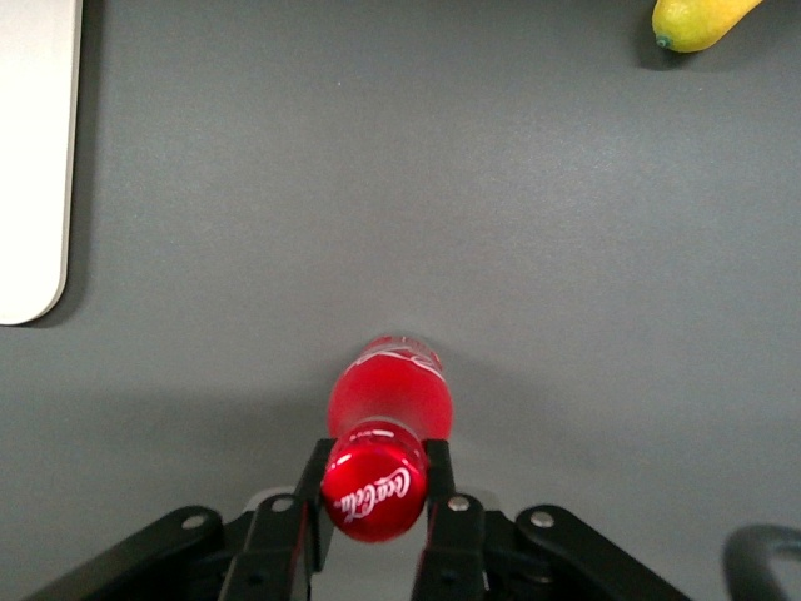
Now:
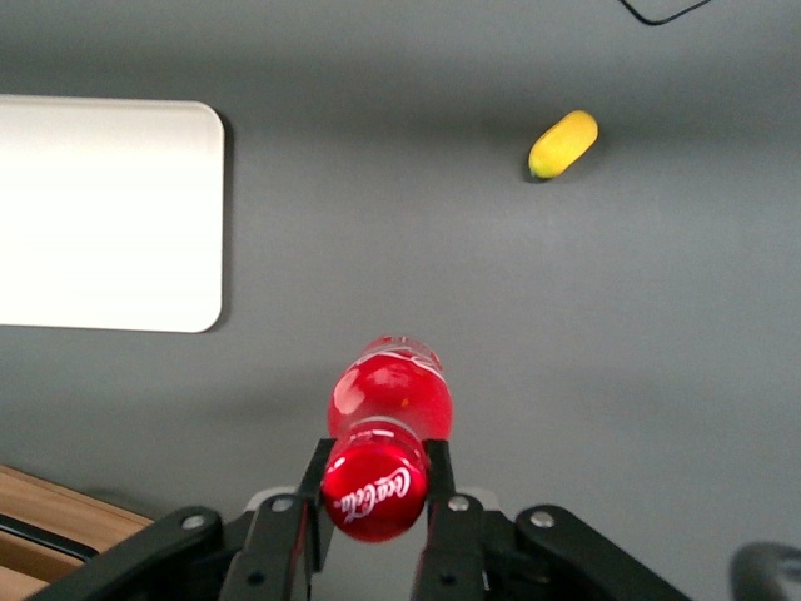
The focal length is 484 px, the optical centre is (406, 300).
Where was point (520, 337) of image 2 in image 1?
[619, 361]
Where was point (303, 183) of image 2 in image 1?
[227, 58]
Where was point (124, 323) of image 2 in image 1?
out of view
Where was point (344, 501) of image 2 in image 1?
moved
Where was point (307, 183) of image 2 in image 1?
[234, 58]
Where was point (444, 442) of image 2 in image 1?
on the gripper
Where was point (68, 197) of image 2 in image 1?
out of view
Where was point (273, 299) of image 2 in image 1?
[161, 270]
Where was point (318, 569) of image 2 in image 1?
on the gripper
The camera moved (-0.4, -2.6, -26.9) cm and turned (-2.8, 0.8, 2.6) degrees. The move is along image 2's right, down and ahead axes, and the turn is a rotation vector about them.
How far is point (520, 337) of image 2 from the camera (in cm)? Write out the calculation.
Same point in image 1: (619, 361)
Lens distortion: small
Without the rotation = (619, 361) rotated by (2.8, -0.8, -2.6) degrees = (612, 327)
Parallax in x = 612 − 520 = 92 px
Pixels from centre = 612 − 406 = 206 px
Depth = (focal length × move right − pixels from centre × move ahead) ÷ parallax = (484 × (-0.4) − 206 × (-26.9)) ÷ 92 = (-193.6 − (-5541.4)) ÷ 92 = 5347.8 ÷ 92 = 58.1 cm
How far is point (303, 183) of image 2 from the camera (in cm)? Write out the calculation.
Same point in image 1: (227, 58)
Lens distortion: small
Without the rotation = (227, 58) rotated by (2.8, -0.8, -2.6) degrees = (203, 35)
Parallax in y = 35 − 183 = -148 px
Pixels from centre = 35 − 300 = -265 px
Depth = (focal length × move down − pixels from centre × move ahead) ÷ parallax = (484 × (-2.6) − (-265) × (-26.9)) ÷ (-148) = (-1258.4 − 7128.5) ÷ (-148) = -8386.9 ÷ (-148) = 56.7 cm
